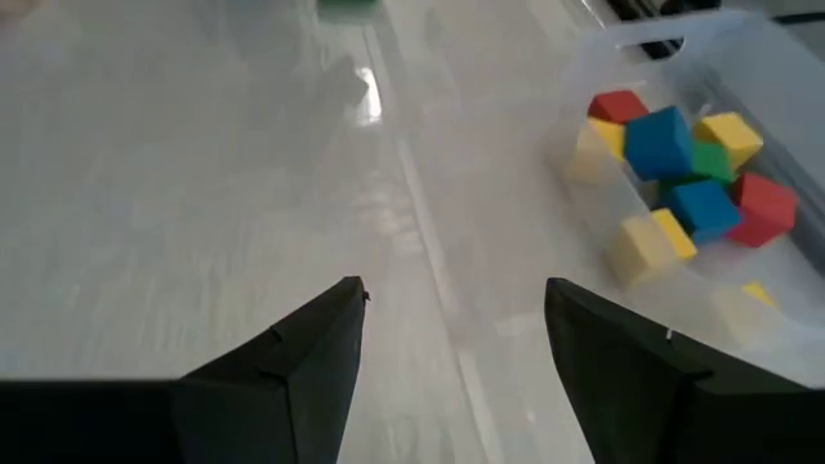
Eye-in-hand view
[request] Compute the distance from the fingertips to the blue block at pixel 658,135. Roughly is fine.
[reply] 211 mm.
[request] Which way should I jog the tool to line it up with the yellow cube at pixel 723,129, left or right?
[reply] Right.
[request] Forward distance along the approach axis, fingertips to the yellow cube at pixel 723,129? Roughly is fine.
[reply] 188 mm.
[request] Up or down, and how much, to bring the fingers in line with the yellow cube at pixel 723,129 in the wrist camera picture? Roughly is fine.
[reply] 22 mm up.
